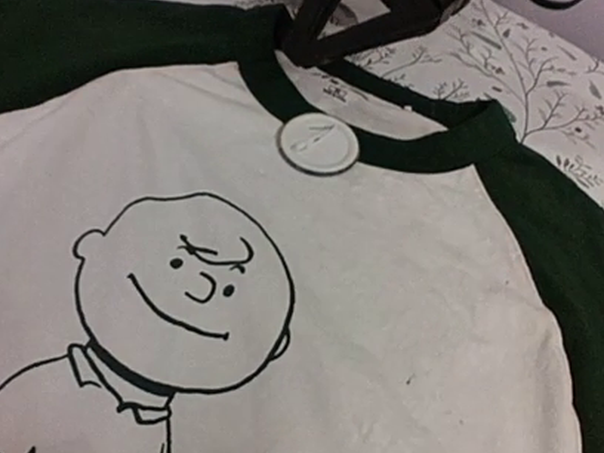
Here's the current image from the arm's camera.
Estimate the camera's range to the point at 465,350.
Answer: 19.9 cm
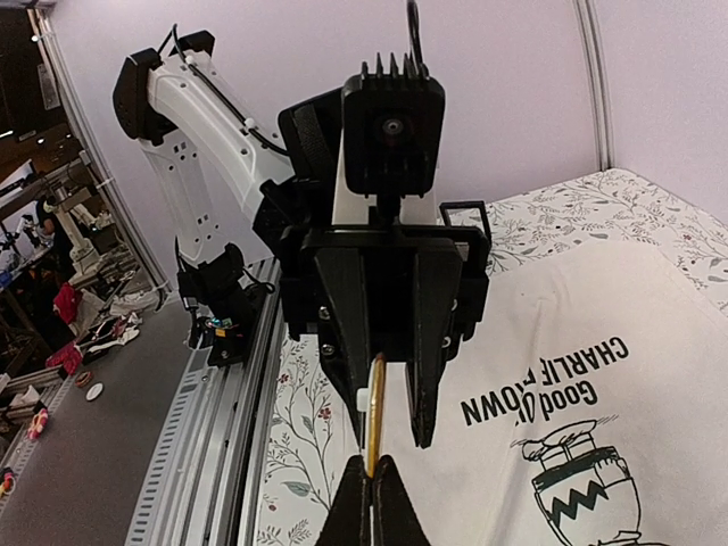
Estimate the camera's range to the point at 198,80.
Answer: 29.7 cm
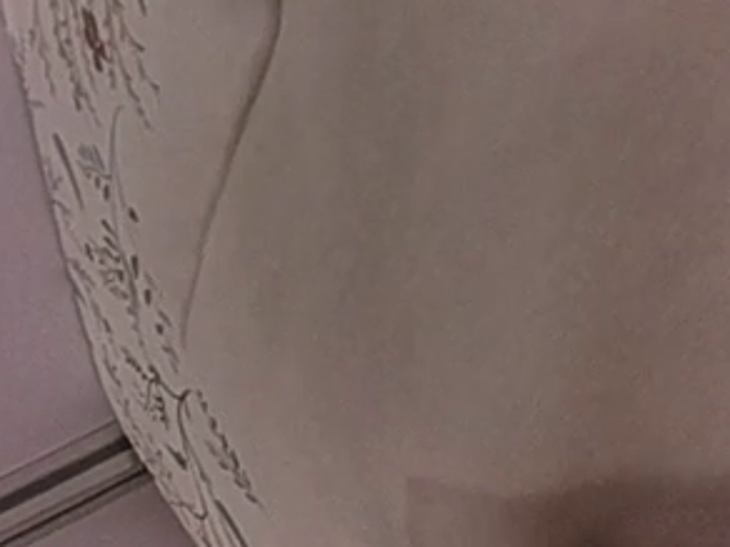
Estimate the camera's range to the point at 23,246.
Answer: 33.1 cm
